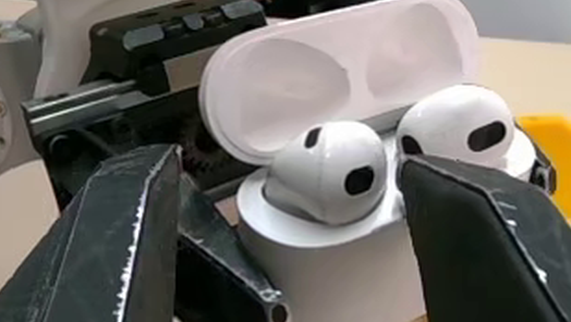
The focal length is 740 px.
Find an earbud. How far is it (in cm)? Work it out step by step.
Location: (329, 176)
Opposite edges: (277, 153), (385, 186)
Span in the image = √((385 − 277)² + (186 − 153)²) = 113 px
Physical span ≈ 1.8 cm
Depth = focal length × physical span / span in the image = 740 × 1.8 / 113 = 11.8 cm
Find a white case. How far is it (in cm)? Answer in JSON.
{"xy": [366, 61], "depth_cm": 12.9}
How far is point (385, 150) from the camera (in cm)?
11.7
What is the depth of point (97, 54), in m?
0.180
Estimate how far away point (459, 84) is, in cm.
13.2
